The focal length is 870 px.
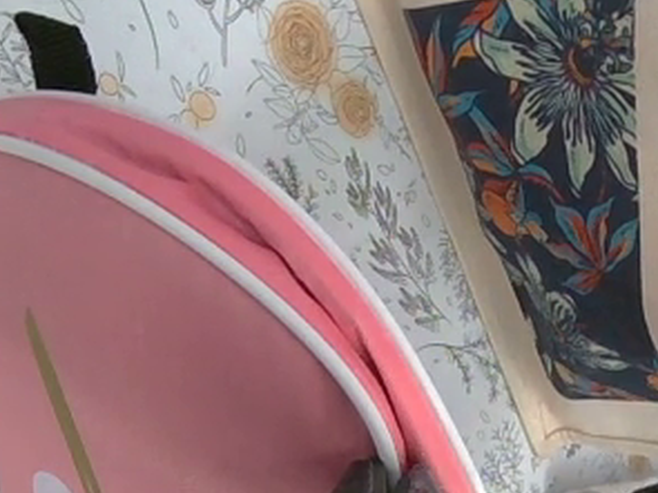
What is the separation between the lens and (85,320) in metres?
0.17

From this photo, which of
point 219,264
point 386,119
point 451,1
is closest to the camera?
point 219,264

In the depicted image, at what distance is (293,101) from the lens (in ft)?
1.37

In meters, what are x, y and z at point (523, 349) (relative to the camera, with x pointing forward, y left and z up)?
(0.507, -0.115, -0.061)

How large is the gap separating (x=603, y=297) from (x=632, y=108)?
8.4 centimetres

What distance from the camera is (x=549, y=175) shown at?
0.38 metres

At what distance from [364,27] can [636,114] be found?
0.16m

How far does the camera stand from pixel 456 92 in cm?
41.4

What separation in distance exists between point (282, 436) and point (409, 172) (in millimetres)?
324

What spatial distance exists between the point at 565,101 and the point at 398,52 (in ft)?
0.36

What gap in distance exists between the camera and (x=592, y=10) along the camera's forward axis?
35.1 cm

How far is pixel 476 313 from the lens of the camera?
499mm

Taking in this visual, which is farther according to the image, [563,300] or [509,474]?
[509,474]

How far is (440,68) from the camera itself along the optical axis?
1.374ft

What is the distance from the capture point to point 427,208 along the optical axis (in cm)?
47.4

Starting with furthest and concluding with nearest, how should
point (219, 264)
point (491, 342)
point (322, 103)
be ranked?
1. point (491, 342)
2. point (322, 103)
3. point (219, 264)

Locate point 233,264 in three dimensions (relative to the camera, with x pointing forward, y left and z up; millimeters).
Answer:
(145, 16, -3)

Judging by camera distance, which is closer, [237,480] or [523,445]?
[237,480]

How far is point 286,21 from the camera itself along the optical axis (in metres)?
0.41

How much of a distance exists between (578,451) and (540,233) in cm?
23.2

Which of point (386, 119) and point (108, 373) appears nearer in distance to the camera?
point (108, 373)

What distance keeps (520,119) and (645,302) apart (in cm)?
9.7

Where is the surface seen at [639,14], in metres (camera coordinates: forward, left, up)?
(0.335, -0.118, 0.088)
